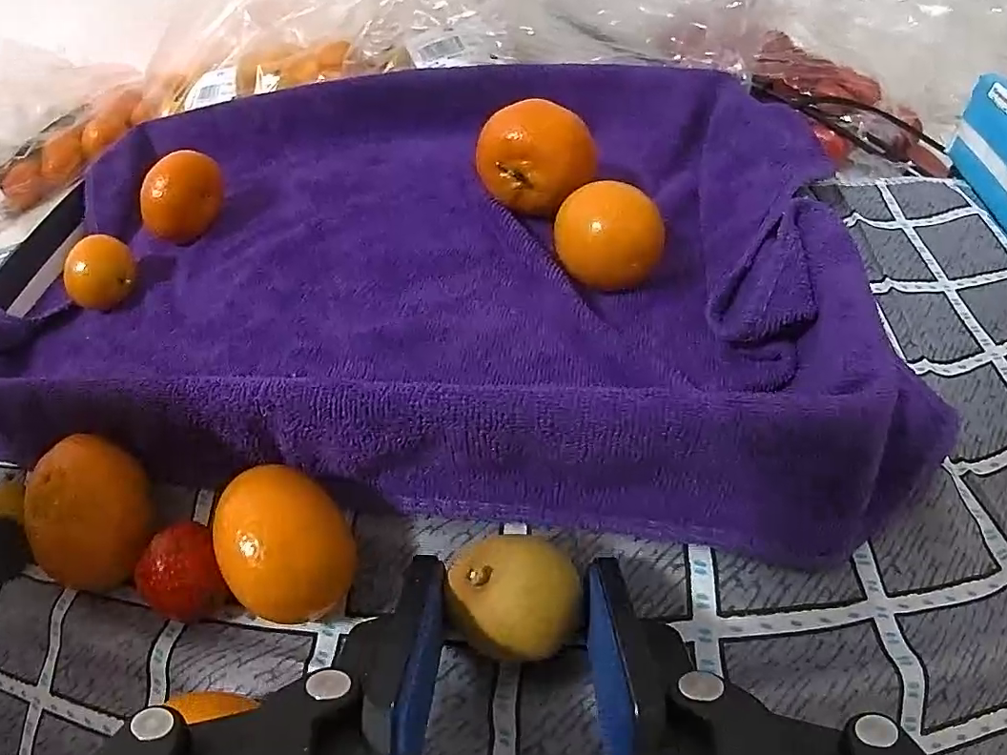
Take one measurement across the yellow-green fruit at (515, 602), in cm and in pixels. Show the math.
Physical span ≈ 2.5 cm
Edges: (501, 533), (528, 662)
Apparent span = √((528 − 501)² + (662 − 533)²) = 132 px
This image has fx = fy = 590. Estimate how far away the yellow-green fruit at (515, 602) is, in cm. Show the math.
Depth = focal length × physical span / apparent span = 590 × 2.5 / 132 = 11.2 cm
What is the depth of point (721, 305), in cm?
15.9
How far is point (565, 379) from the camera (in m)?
0.156
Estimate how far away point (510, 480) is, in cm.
12.3
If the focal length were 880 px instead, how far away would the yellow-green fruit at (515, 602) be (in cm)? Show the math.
Depth = focal length × physical span / apparent span = 880 × 2.5 / 132 = 16.7 cm
